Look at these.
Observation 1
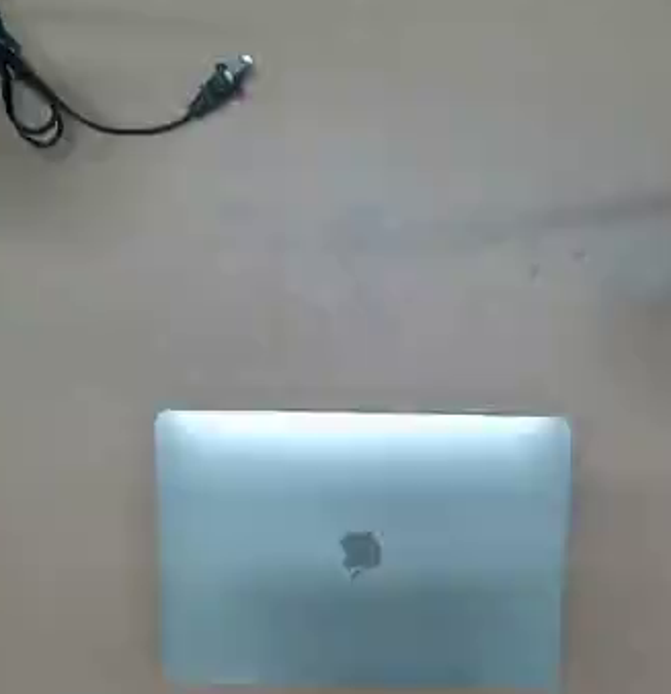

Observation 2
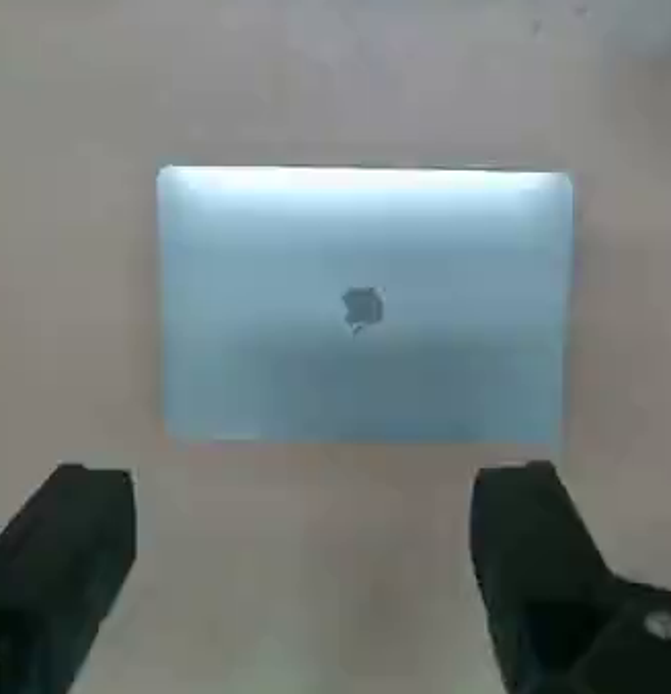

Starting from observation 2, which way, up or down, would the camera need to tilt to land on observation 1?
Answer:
up
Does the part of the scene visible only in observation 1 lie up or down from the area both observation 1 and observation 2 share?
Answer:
up
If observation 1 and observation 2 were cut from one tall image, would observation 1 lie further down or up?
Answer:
up
